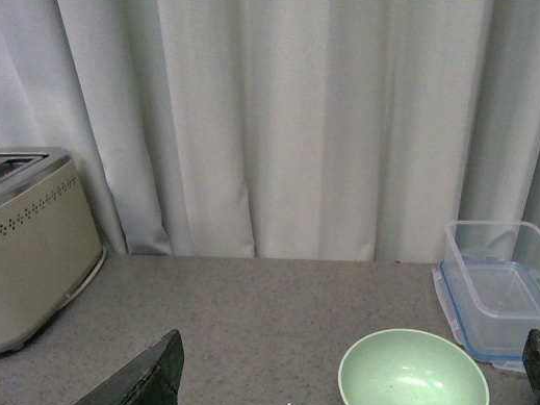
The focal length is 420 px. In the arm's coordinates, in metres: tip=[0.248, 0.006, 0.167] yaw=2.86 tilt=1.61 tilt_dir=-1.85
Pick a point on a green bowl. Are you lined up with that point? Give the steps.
Green bowl: at (413, 390)
Where the gripper would land, going straight down: below the image
Offset right in the image ≈ 0.088 m
Offset up in the image ≈ 0.233 m
Image right, in the arm's axes = (cos(yaw), sin(yaw)) = (cos(2.86), sin(2.86)) = (-0.961, 0.278)
Image up, in the arm's axes = (-sin(yaw), cos(yaw)) = (-0.278, -0.961)
Move = offset right * image right + offset up * image up = 0.088 * (-0.961, 0.278) + 0.233 * (-0.278, -0.961) = (-0.149, -0.199) m
Target = tip + move = (0.248, 0.006) + (-0.149, -0.199) = (0.099, -0.193) m
Length of the move = sqrt((-0.149)^2 + (-0.199)^2) = 0.249 m
Lined up (within 0.02 m)? 0.249 >= 0.02, so no
